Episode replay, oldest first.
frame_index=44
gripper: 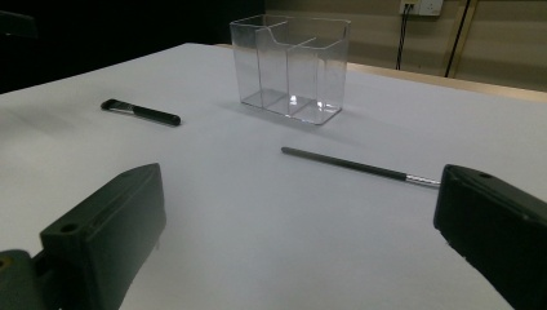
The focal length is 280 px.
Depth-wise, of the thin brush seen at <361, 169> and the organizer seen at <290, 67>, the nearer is the thin brush.
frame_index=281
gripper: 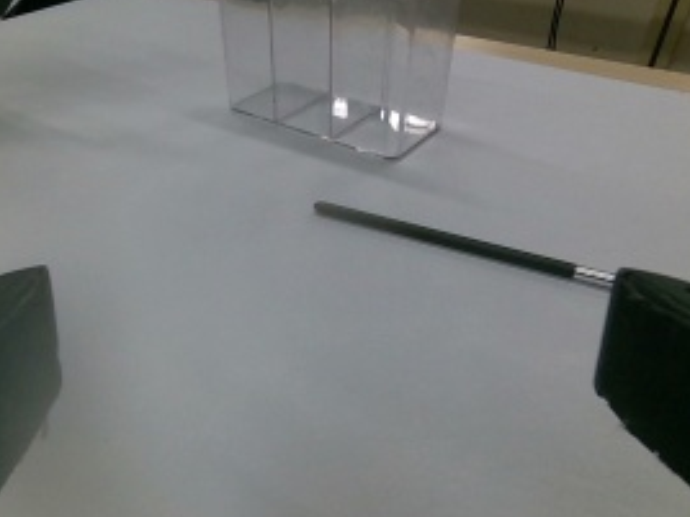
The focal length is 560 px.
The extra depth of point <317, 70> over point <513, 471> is 0.14m.
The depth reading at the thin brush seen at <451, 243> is 0.25m.
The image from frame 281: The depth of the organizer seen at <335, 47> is 0.29m.
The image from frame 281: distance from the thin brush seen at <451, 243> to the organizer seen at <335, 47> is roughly 0.12m
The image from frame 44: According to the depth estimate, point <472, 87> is 0.43m from the camera.
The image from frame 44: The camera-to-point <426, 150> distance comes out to 0.26m.
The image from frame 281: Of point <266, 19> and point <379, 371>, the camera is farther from point <266, 19>.
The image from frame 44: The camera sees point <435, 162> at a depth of 0.25m.
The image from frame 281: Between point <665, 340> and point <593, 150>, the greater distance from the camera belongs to point <593, 150>.
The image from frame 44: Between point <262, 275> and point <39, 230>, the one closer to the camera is point <262, 275>.
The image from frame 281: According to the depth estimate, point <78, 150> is 0.31m from the camera.
